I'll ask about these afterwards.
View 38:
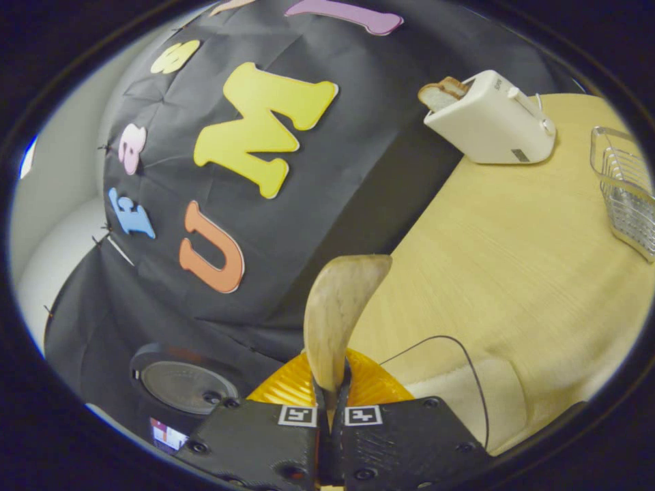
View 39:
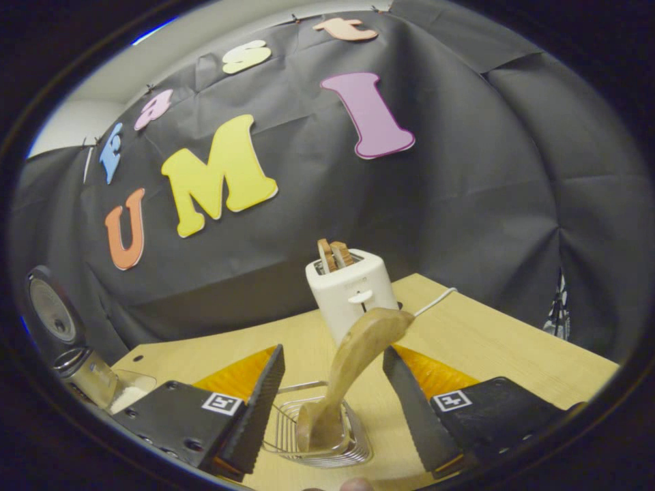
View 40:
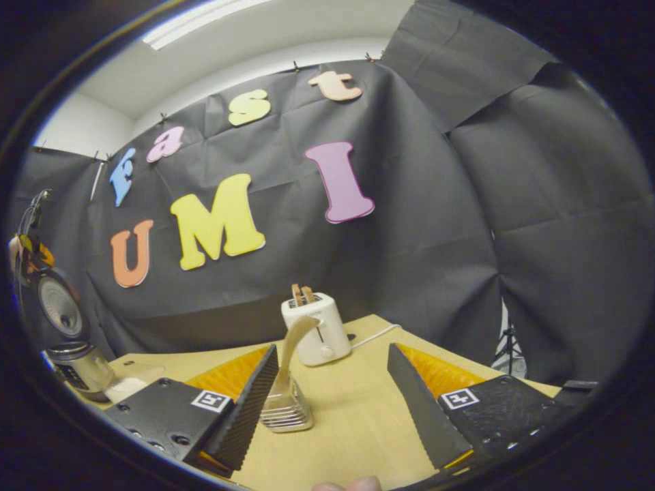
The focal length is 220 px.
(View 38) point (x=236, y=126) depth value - 18.5 inches
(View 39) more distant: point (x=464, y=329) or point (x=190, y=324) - Point (x=190, y=324)
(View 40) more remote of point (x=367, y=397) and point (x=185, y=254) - Point (x=185, y=254)
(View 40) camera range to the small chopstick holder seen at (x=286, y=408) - 8.3 inches
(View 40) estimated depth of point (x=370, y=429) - 7.6 inches
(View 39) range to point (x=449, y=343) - 10.9 inches
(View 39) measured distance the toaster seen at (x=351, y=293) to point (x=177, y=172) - 26.0 inches
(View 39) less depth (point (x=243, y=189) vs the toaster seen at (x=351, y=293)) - The toaster seen at (x=351, y=293)
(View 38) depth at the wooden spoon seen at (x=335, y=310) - 3.5 inches
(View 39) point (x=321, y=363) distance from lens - 13.5 inches
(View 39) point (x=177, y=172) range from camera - 22.0 inches
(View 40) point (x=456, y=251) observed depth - 25.5 inches
